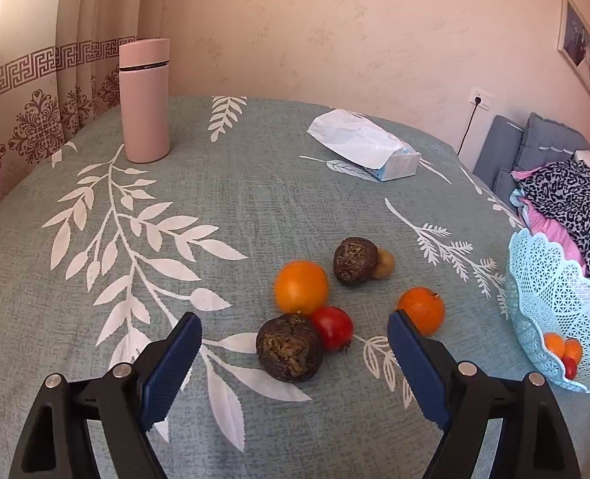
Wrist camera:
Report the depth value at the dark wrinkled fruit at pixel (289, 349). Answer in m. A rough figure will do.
Maybe 0.14 m.
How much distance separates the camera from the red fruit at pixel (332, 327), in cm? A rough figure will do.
Looks like 16 cm.
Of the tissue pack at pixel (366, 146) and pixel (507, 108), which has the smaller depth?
The tissue pack at pixel (366, 146) is the nearer one.
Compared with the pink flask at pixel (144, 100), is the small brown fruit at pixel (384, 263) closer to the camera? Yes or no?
yes
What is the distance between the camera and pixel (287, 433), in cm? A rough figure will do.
13 cm or so.
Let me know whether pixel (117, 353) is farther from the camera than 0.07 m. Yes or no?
yes
